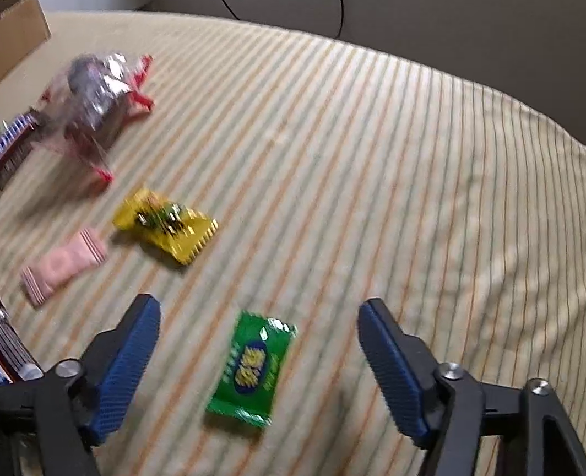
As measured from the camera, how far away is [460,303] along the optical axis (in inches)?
5.74

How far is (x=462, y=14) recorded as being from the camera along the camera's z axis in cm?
39.5

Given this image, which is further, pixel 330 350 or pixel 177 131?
pixel 177 131

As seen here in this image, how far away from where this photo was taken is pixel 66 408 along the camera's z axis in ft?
0.18

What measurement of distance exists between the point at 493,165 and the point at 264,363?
0.600 ft

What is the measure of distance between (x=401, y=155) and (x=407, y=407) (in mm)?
149

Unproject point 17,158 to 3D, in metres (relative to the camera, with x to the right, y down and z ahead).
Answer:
(-0.182, -0.051, 0.166)

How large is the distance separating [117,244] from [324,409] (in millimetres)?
123

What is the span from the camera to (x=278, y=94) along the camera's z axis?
0.21 m

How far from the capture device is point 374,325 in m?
0.10

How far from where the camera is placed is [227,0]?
19.94 inches

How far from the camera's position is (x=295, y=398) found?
0.406ft

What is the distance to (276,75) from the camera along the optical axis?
0.719ft

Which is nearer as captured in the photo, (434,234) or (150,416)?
(150,416)

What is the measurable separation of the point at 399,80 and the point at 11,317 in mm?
290

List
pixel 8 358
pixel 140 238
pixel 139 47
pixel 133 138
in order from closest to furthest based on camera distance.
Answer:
1. pixel 8 358
2. pixel 140 238
3. pixel 133 138
4. pixel 139 47

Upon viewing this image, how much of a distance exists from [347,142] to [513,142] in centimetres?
13.1

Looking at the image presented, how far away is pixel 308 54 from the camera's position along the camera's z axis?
23.4 cm

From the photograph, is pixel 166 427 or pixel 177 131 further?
pixel 177 131

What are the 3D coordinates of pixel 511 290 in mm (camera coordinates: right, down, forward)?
(115, 29, 150)

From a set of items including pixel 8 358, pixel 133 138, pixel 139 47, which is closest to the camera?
pixel 8 358

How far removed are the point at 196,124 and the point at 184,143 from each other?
0.055 feet

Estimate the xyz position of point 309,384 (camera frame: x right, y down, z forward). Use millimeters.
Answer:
(8, 59, 127)
